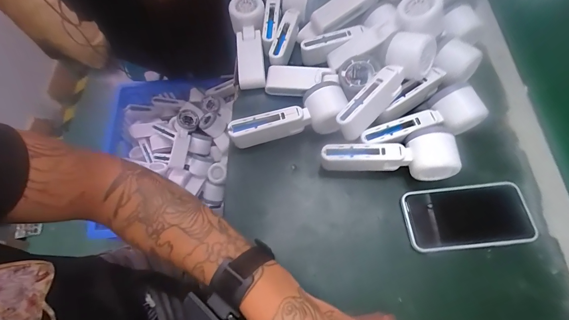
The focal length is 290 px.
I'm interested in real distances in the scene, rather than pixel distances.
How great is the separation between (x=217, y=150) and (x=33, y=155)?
54.0cm

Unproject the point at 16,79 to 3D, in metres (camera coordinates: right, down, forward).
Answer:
(-0.976, -0.292, 1.064)

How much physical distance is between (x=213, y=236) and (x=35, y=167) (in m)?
0.169

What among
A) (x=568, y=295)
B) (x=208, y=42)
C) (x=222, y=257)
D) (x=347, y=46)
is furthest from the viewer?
(x=208, y=42)

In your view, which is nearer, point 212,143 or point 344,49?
point 344,49

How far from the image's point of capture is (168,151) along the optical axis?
790mm

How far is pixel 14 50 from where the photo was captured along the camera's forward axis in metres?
1.010

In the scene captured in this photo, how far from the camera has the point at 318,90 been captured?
385mm

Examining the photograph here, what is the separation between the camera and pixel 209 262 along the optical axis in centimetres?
27.4

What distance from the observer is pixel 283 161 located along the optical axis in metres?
0.404

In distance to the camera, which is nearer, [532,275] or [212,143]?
[532,275]

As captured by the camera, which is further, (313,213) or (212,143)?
(212,143)

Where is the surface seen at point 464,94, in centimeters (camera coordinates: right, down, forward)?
(23.0, -8.4, 36.9)

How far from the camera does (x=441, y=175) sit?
1.198 feet

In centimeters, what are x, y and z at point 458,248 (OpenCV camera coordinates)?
(20.7, 10.6, 34.5)

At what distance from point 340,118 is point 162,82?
0.649 meters

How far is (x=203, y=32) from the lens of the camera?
68.0 centimetres

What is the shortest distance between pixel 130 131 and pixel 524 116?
2.896 ft

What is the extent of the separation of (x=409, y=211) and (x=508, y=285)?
0.421 feet

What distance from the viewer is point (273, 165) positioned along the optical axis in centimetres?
40.2

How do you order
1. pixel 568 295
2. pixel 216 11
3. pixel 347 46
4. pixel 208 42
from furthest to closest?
pixel 208 42 → pixel 216 11 → pixel 347 46 → pixel 568 295

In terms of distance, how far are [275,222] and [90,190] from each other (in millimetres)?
208

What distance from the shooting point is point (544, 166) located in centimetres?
38.2
